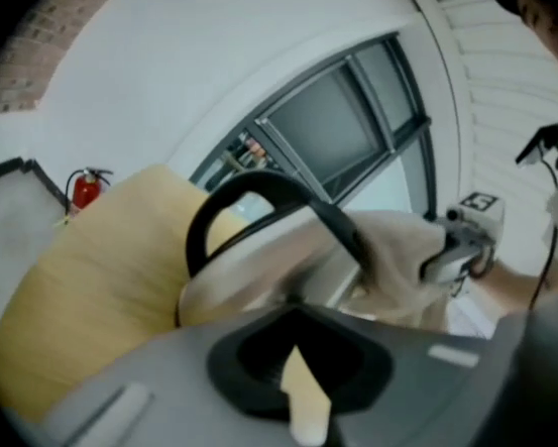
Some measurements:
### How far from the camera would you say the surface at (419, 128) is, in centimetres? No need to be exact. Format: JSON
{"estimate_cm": 99}

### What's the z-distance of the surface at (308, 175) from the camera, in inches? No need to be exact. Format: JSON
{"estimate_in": 41}

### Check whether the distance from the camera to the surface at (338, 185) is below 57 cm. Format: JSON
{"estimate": false}

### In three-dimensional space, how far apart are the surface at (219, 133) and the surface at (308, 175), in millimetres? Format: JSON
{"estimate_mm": 654}

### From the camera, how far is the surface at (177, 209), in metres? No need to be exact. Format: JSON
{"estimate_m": 0.30}

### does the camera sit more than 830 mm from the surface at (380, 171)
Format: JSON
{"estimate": true}

